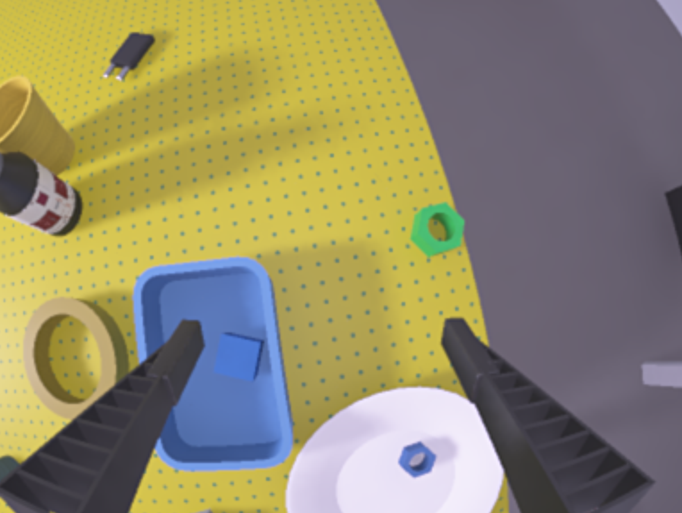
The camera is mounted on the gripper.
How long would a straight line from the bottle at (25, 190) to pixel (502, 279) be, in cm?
130.8

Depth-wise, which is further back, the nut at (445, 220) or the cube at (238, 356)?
nut

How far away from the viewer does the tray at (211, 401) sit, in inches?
9.8

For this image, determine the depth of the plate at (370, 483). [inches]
9.9

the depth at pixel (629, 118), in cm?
148.4

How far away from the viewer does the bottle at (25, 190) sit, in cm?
18.2

